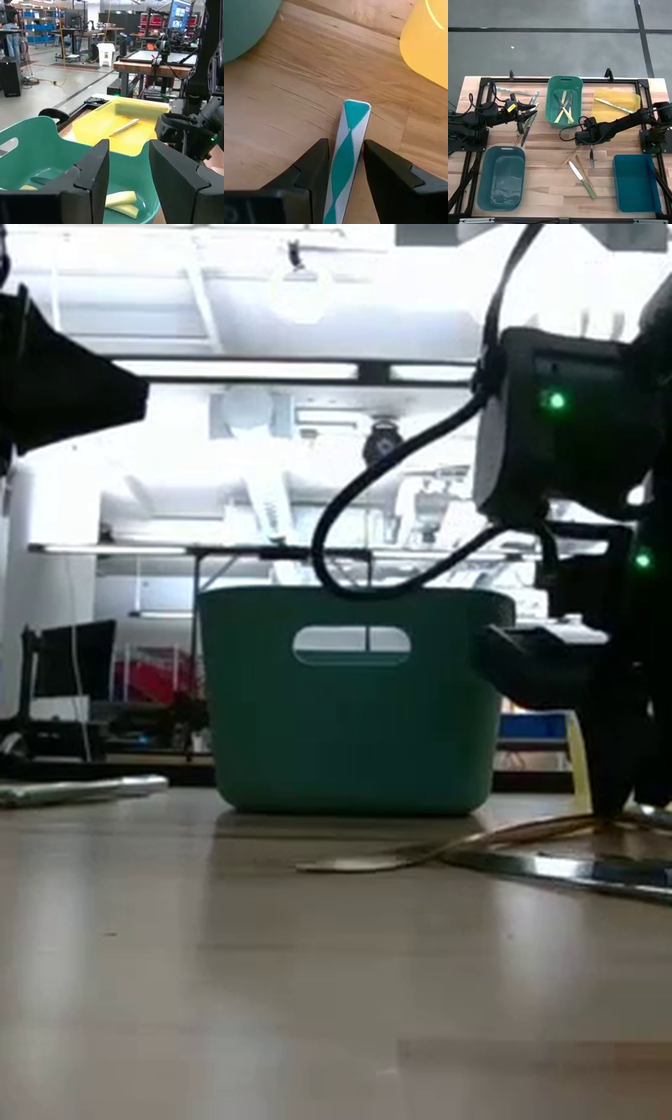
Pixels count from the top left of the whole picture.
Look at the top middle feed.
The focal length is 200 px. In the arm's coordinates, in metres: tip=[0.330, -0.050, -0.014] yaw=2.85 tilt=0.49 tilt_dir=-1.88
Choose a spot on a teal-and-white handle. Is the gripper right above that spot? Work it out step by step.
Teal-and-white handle: pixel (348, 133)
Where the gripper would land: (348, 145)
Error right in the image ~ 0.000 m
Error up in the image ~ 0.007 m
Image right, in the arm's axes = (cos(yaw), sin(yaw)) = (cos(2.85), sin(2.85)) = (-0.958, 0.287)
Image up, in the arm's axes = (-sin(yaw), cos(yaw)) = (-0.287, -0.958)
Move = error right * image right + error up * image up = 0.000 * (-0.958, 0.287) + 0.007 * (-0.287, -0.958) = (-0.002, -0.007) m
Goal = tip + move = (0.330, -0.050) + (-0.002, -0.007) = (0.328, -0.057) m
Length of the move = sqrt((-0.002)**2 + (-0.007)**2) = 0.007 m
Lined up (within 0.02 m)? 0.007 < 0.02, so yes
